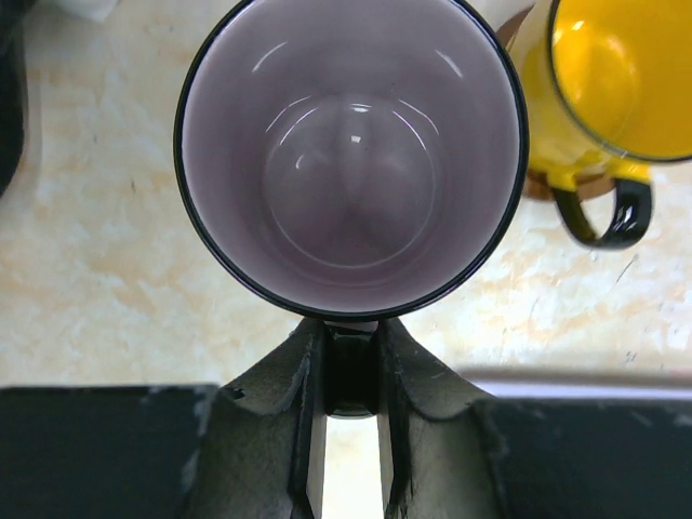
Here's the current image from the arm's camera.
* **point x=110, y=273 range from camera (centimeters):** 25
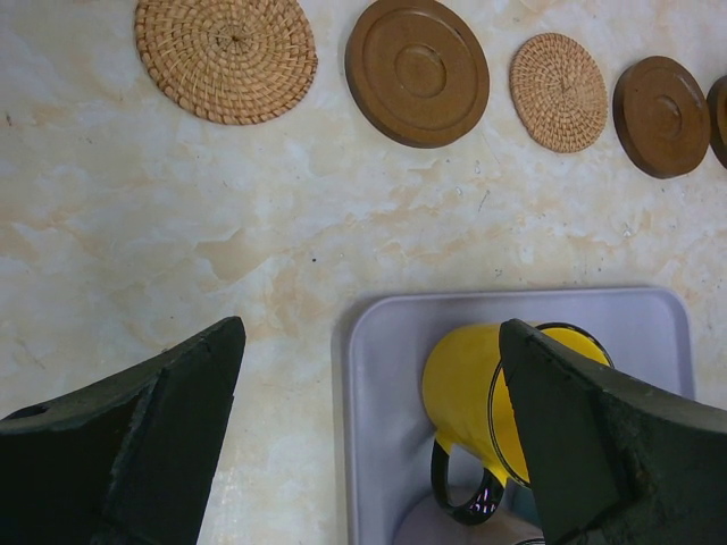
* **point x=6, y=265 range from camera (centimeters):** 23
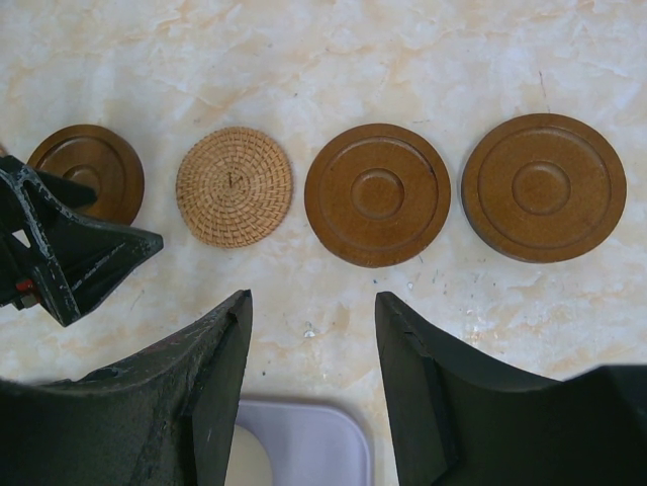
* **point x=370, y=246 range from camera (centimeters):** 29
